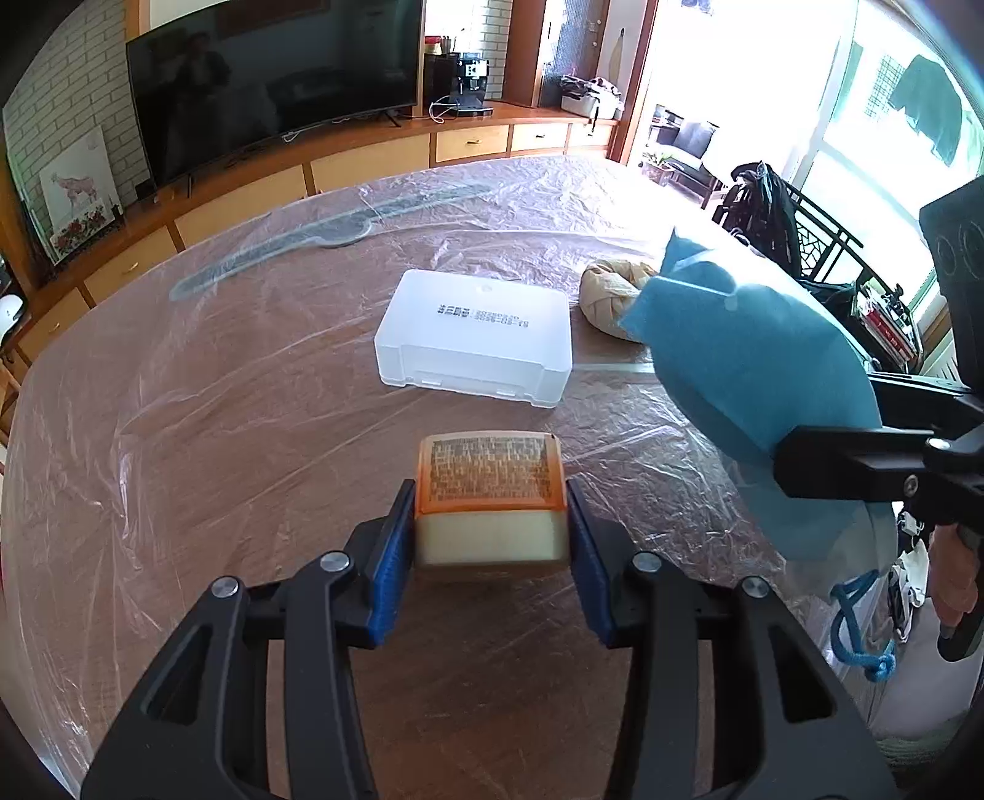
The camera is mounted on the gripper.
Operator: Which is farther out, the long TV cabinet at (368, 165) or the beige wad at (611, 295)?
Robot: long TV cabinet
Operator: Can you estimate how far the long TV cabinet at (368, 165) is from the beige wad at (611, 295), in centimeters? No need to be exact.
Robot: 155
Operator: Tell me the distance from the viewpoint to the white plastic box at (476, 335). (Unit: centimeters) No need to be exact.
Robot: 15
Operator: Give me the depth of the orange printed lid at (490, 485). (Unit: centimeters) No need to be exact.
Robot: 10
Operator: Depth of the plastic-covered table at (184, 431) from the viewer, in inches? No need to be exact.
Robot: 5
